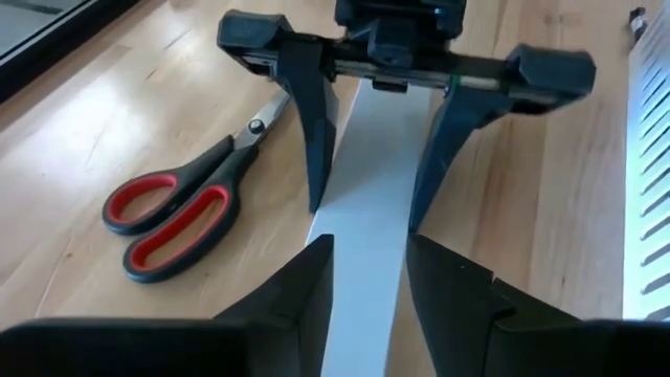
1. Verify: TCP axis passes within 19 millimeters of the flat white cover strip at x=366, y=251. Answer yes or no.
no
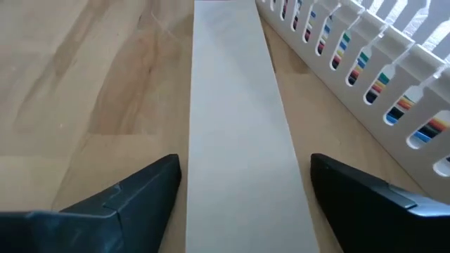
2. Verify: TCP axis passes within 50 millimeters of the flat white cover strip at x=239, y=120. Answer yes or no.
yes
